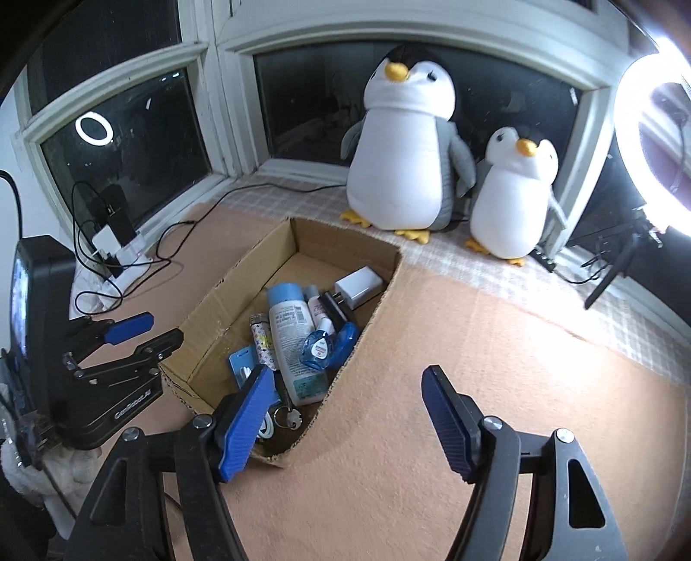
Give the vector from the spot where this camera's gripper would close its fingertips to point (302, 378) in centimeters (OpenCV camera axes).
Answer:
(-4.3, 3.8, 11.4)

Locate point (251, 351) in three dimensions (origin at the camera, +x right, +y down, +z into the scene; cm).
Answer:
(-10.6, 5.7, 28.0)

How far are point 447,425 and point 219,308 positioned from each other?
0.281 meters

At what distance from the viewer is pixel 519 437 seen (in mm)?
60

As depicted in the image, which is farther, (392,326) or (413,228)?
(413,228)

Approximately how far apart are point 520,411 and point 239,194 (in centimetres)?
64.2

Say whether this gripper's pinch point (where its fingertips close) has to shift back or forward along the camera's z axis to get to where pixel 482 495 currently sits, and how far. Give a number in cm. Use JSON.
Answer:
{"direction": "back", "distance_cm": 8.5}

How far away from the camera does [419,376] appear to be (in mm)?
271

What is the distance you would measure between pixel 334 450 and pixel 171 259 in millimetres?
418

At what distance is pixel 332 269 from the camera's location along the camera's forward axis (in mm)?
362

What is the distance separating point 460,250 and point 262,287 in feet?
0.996

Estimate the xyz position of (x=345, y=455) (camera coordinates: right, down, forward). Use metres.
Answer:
(-0.002, 0.149, 0.223)

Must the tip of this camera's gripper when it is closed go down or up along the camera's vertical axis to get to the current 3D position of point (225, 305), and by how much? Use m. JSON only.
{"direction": "up", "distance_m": 0.030}

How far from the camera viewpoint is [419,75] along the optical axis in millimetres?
241

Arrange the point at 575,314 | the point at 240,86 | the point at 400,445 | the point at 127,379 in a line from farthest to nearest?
the point at 240,86
the point at 575,314
the point at 400,445
the point at 127,379

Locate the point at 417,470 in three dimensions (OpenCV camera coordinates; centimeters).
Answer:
(6.7, 16.2, 21.0)

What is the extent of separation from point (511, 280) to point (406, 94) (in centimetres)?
30.5

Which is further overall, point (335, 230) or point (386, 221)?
point (386, 221)

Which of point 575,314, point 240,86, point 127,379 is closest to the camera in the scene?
point 127,379

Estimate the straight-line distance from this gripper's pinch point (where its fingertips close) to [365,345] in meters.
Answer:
0.168

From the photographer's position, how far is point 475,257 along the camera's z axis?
38.3 cm

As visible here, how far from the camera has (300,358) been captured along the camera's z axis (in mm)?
249

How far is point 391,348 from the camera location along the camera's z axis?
0.963ft

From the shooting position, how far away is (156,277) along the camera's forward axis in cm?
37.9

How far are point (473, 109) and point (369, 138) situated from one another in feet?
0.635

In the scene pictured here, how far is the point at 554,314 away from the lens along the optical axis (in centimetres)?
30.9
